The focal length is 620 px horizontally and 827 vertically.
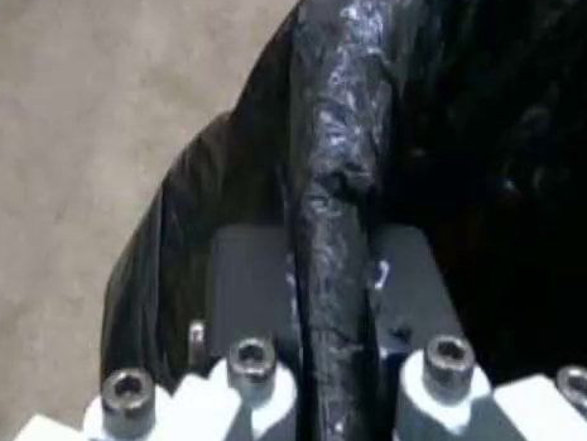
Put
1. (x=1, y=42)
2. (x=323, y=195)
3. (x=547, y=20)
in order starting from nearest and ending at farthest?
1. (x=323, y=195)
2. (x=547, y=20)
3. (x=1, y=42)

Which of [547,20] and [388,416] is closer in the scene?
[388,416]

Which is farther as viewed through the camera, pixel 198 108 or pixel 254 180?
pixel 198 108

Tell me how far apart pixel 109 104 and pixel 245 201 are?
67.3 centimetres

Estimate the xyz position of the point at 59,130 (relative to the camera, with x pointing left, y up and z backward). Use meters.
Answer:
(0.277, 0.080, -0.716)

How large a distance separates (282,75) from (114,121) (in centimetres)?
65.1

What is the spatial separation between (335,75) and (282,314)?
0.039 metres

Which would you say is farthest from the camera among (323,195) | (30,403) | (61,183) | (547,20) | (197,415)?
(61,183)

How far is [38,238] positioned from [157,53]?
32.2 centimetres

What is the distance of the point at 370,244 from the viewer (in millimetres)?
112

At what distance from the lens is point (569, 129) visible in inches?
7.99

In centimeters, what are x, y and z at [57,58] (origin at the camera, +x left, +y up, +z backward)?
(31.4, 16.1, -79.9)

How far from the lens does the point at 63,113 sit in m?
0.735

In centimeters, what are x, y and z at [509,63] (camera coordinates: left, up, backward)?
(-6.2, 3.4, -18.3)

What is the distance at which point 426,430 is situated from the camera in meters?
0.084

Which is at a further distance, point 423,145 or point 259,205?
point 423,145

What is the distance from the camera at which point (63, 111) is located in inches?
29.08

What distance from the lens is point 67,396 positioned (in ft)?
1.695

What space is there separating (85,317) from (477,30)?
47.9 centimetres

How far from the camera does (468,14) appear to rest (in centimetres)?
16.6

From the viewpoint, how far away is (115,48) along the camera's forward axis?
0.843m

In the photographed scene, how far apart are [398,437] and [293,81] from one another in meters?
0.061

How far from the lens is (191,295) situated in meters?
0.145
